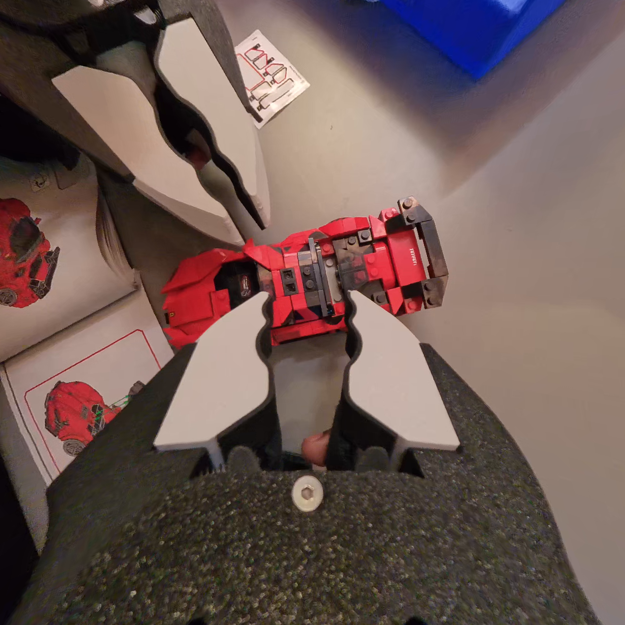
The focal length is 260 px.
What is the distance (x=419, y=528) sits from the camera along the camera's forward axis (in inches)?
1.80

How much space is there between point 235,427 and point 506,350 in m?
0.188

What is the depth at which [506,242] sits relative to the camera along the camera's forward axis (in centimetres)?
18.4

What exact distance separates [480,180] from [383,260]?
0.343ft

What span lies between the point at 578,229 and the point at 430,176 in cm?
10.6

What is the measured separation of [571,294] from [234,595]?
0.782 ft

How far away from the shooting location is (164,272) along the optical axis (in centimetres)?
20.0

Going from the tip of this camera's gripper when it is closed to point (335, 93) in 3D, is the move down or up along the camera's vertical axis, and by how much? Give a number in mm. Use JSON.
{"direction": "up", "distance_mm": 160}

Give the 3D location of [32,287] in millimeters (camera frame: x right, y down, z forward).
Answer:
(-187, -17, 175)

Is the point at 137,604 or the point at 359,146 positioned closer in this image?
the point at 137,604

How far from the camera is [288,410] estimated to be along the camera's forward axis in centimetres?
18.6

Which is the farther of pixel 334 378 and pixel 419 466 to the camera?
pixel 334 378

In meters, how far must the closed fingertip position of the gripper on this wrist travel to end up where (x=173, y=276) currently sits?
0.100

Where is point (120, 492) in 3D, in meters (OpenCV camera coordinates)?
(-0.039, 0.036, 0.053)

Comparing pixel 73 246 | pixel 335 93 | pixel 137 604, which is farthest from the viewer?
pixel 335 93

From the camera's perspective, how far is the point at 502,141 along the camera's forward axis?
18.9 centimetres

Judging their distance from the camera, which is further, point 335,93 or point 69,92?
point 335,93

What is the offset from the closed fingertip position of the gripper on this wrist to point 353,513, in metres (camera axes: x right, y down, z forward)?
(0.009, 0.045, -0.097)

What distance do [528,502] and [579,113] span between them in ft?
0.877

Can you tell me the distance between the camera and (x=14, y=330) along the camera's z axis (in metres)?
0.178

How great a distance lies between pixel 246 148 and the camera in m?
0.135

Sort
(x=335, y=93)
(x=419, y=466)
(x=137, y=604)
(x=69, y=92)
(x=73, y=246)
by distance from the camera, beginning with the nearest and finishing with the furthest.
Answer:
(x=137, y=604)
(x=419, y=466)
(x=69, y=92)
(x=73, y=246)
(x=335, y=93)

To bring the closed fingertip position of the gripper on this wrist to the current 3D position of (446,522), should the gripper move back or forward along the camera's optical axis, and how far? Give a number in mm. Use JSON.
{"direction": "back", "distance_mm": 98}

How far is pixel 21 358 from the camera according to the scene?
0.649ft

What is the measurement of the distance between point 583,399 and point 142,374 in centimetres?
30.2

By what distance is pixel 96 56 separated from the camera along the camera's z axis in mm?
114

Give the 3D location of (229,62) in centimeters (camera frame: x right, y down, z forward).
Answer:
(-4.0, -12.0, 12.6)
